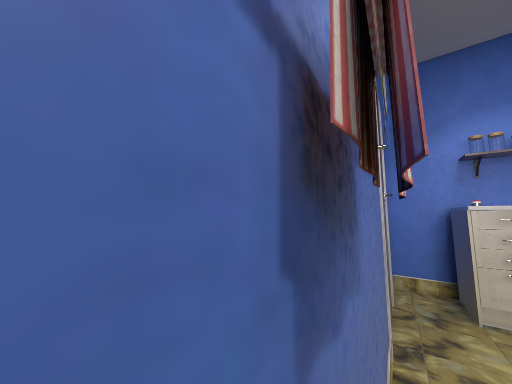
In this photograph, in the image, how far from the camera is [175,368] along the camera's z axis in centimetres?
7.9

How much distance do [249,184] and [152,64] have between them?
0.245ft

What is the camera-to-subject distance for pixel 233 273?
110mm

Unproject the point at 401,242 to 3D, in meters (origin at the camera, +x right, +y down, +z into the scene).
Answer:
(1.658, 0.576, 2.333)

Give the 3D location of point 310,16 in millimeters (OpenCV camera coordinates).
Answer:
(69, -222, 259)

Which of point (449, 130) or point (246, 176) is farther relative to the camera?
point (449, 130)

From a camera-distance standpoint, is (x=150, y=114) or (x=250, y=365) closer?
(x=150, y=114)

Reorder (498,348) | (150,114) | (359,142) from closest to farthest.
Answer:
(150,114), (359,142), (498,348)

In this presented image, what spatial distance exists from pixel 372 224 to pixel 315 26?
70.7 cm

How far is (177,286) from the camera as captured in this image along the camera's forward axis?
0.08m

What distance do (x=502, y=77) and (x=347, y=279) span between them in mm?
3068

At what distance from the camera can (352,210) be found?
1.407 feet

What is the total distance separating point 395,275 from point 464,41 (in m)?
2.56

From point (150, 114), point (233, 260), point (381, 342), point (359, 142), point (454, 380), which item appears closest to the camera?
point (150, 114)

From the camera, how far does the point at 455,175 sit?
2.13 meters

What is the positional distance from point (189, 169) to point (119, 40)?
4.9 centimetres

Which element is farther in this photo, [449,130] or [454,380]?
[449,130]

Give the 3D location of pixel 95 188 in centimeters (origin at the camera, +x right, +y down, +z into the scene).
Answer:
(-4.8, -0.1, 6.1)

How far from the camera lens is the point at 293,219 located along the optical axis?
178 millimetres

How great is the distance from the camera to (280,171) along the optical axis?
0.535 ft

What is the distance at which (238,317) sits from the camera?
0.364 ft

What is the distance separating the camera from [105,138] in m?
0.06

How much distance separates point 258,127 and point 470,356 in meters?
1.98
